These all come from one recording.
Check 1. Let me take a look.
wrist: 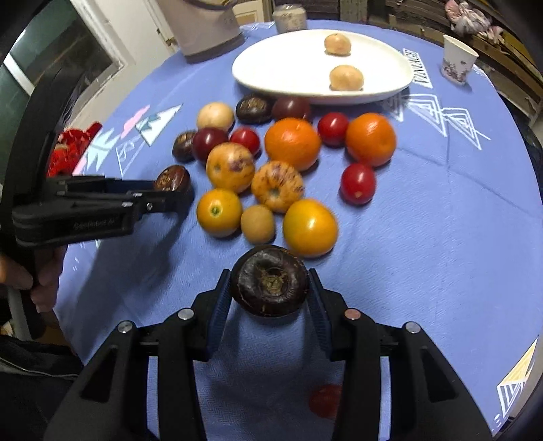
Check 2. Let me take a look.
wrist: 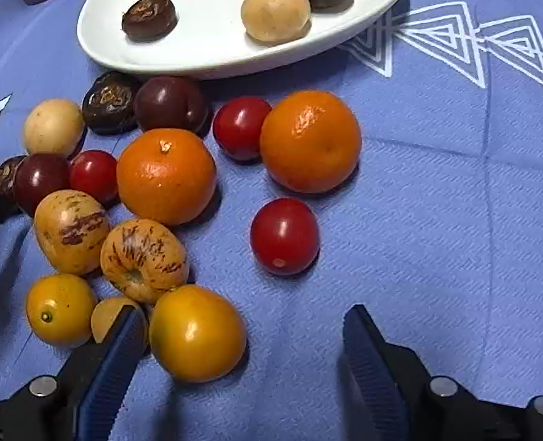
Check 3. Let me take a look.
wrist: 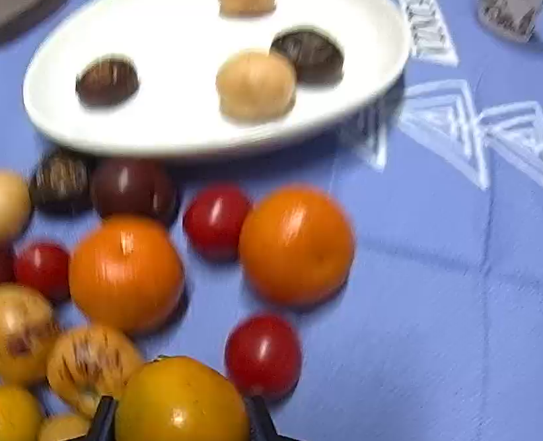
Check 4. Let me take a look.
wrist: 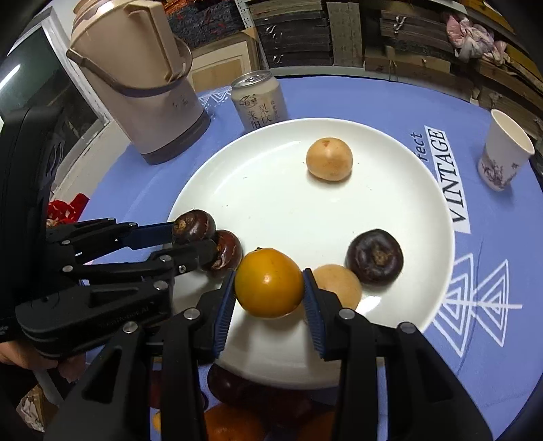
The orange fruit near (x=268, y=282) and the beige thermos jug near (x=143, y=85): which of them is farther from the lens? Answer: beige thermos jug
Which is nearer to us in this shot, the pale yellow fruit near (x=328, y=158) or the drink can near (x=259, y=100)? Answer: pale yellow fruit
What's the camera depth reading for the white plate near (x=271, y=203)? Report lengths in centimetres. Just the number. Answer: 20.7
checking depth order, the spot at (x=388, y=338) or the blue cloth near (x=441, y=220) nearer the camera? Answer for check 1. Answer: spot at (x=388, y=338)
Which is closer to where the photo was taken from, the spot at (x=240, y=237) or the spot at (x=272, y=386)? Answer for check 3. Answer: spot at (x=272, y=386)
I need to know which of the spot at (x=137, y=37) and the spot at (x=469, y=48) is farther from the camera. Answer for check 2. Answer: spot at (x=137, y=37)
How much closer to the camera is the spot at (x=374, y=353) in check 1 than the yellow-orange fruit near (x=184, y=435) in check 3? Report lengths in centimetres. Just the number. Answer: 3.2
